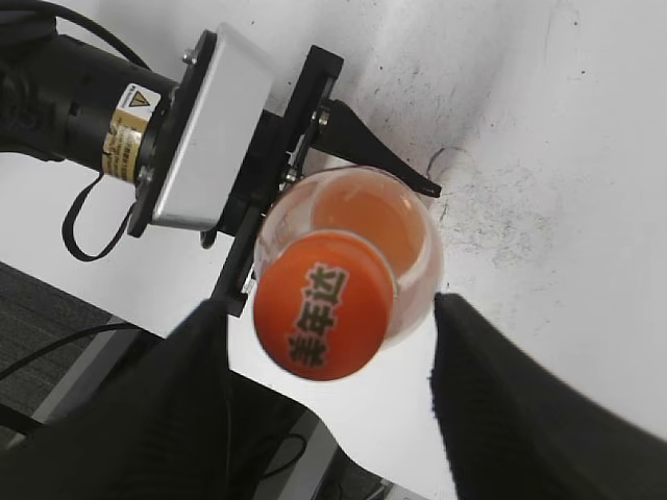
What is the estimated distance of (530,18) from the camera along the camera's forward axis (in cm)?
30.2

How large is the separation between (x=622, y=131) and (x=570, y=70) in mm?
48

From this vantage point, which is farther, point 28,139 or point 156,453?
point 28,139

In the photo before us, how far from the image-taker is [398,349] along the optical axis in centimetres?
34.8

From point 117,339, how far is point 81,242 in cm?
38.3

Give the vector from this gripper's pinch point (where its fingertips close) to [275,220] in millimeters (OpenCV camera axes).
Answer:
(-17, -29, 33)

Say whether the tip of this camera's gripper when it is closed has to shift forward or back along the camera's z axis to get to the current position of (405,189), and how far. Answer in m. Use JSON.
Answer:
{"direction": "forward", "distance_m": 0.038}

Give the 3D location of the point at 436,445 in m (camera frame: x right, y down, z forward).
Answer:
(0.069, 0.148, 0.355)

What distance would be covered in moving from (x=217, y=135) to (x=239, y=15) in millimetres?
187

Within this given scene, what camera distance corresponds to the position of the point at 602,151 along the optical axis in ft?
1.011

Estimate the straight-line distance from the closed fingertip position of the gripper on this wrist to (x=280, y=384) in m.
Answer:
0.260

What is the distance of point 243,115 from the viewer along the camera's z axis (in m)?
0.176

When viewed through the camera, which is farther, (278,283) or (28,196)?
(28,196)

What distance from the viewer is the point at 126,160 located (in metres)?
0.232

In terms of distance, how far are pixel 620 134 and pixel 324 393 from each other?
252 millimetres

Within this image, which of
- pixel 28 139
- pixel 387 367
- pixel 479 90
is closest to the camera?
pixel 28 139

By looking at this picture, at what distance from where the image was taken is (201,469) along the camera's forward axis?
3.84 inches

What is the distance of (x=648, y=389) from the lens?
0.327m

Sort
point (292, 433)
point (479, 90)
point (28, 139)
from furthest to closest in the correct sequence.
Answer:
point (292, 433) > point (479, 90) > point (28, 139)

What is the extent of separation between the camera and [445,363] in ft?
0.343

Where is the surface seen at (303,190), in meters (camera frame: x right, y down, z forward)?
(-0.010, -0.012, 0.154)

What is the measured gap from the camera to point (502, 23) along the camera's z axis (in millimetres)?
304

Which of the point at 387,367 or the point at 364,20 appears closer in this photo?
the point at 364,20

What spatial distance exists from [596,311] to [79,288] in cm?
35.4

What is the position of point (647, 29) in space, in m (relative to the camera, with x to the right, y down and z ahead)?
(0.177, -0.115, 0.294)

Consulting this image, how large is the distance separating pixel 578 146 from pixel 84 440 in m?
0.311

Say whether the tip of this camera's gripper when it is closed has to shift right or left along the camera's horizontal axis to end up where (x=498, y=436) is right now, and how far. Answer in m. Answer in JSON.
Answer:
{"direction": "right", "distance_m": 0.025}
